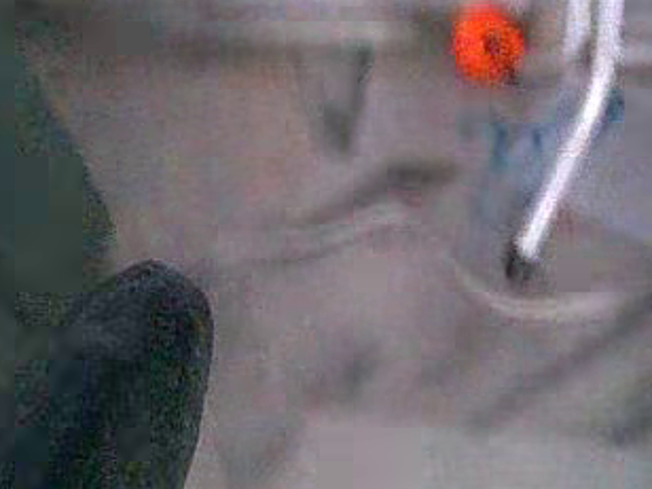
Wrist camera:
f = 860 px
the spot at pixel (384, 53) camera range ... 109.6 centimeters
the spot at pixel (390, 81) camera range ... 106.5 centimeters
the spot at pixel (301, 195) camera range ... 100.5 centimeters
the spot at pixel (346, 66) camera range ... 109.9 centimeters
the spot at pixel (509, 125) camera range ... 98.0 centimeters
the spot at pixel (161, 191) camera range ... 106.1 centimeters
